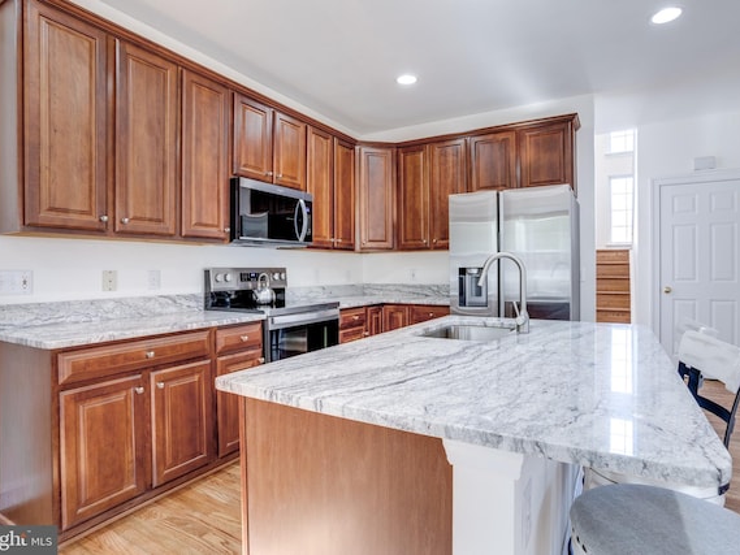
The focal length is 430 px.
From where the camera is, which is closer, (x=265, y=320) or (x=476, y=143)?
(x=265, y=320)

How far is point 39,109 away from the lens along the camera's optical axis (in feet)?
6.39

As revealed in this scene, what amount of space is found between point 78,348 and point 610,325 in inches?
91.2

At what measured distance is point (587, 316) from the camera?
3657 mm

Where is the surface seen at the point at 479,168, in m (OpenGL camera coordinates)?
(0.97, 0.96, -3.75)

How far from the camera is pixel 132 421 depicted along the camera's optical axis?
2.01 meters

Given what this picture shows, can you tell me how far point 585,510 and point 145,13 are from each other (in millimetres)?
3119

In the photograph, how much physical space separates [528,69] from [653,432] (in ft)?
10.2

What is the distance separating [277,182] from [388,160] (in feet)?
4.44

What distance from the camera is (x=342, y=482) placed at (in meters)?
1.02

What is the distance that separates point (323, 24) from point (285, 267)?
187 cm

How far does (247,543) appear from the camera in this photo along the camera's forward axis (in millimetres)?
1151

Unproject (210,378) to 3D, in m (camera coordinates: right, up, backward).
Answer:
(-0.86, -0.55, -2.34)

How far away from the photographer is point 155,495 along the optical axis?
212 cm

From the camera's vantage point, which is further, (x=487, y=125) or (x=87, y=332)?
(x=487, y=125)

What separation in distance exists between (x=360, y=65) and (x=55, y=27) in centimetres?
179

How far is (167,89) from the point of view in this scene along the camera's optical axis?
96.6 inches

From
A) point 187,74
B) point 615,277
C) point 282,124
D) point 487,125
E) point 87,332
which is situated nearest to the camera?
point 87,332

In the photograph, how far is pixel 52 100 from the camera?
1.99 metres

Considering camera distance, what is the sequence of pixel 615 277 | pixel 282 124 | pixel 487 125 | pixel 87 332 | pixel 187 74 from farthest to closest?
1. pixel 615 277
2. pixel 487 125
3. pixel 282 124
4. pixel 187 74
5. pixel 87 332

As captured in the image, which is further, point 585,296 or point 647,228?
point 647,228

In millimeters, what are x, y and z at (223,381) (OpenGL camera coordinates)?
(-355, -252, -1050)

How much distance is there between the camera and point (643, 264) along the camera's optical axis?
4619mm
